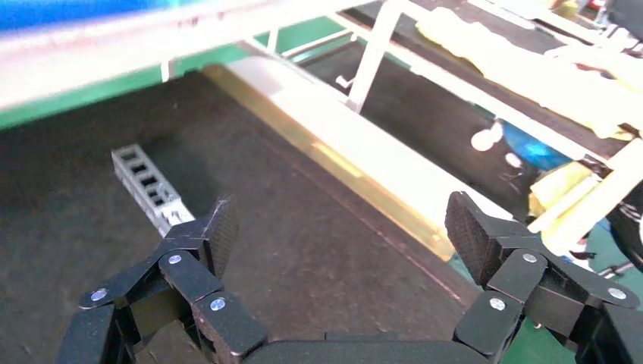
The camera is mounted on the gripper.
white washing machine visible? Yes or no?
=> no
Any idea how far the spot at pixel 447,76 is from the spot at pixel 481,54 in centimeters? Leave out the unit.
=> 9.5
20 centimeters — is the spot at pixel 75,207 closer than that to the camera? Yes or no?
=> no
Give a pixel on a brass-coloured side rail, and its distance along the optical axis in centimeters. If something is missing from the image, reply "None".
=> 356,177, 44.0 centimeters
